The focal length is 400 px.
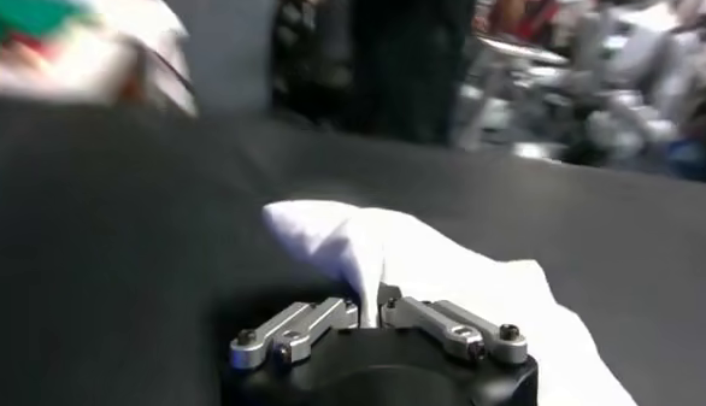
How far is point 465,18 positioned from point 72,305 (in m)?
1.037

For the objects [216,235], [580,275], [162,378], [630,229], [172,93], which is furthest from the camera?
[172,93]

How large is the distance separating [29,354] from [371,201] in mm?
329

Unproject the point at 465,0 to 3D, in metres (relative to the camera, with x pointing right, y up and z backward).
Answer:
(0.284, 0.509, -0.985)

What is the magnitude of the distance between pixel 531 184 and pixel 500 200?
0.327 feet

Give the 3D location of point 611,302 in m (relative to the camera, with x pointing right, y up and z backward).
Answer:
(0.275, -0.106, -0.421)

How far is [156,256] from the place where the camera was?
0.328 m

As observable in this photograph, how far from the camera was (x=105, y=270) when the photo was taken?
0.306 m

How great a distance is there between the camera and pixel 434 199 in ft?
1.651

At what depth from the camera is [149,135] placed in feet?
1.535

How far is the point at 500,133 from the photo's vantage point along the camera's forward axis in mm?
2983

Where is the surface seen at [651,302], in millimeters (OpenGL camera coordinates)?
(330, -110, -437)

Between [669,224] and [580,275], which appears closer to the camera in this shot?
[580,275]

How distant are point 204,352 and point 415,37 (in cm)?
99.1

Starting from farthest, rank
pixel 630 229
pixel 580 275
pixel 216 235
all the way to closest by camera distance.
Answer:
pixel 630 229 > pixel 580 275 > pixel 216 235

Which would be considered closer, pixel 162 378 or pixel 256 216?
pixel 162 378

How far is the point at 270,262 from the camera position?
35.3 cm

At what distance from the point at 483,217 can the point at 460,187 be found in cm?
6.5

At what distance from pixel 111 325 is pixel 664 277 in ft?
1.931

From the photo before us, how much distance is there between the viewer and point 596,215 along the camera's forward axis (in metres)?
0.575

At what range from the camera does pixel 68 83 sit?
0.517m

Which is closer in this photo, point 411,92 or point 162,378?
point 162,378

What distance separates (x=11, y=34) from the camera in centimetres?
53.2
